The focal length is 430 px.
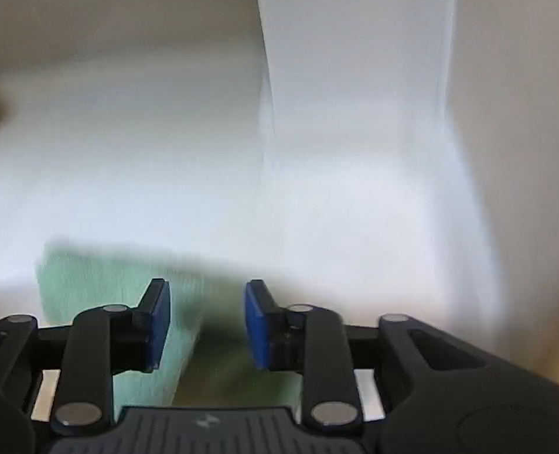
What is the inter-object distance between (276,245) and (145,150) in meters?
0.196

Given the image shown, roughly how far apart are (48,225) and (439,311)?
0.363 meters

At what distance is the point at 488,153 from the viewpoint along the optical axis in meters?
0.268

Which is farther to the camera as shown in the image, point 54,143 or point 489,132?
point 54,143

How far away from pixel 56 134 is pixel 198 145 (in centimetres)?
20.1

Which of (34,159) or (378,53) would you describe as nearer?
(378,53)

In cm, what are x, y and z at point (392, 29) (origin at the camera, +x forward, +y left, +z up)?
(31.1, -9.5, 15.2)

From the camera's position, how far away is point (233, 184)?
409mm

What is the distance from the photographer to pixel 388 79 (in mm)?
347

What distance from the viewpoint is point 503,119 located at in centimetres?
24.0

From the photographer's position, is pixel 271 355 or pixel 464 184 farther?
pixel 464 184

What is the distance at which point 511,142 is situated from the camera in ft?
0.757

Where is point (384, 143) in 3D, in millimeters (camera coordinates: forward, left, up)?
(388, -98, 74)

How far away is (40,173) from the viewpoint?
0.440 meters

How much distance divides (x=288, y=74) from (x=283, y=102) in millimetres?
28

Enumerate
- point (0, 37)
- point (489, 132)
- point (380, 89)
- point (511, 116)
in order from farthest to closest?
1. point (0, 37)
2. point (380, 89)
3. point (489, 132)
4. point (511, 116)

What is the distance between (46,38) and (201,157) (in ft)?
0.897

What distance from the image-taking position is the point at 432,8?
0.296 m

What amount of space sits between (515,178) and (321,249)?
171 mm

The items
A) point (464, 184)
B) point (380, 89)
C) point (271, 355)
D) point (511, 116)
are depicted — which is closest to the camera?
point (271, 355)

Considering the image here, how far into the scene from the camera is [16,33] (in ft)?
1.475

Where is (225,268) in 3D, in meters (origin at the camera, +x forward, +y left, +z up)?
(0.349, 0.043, -0.033)

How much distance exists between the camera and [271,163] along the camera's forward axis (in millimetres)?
412
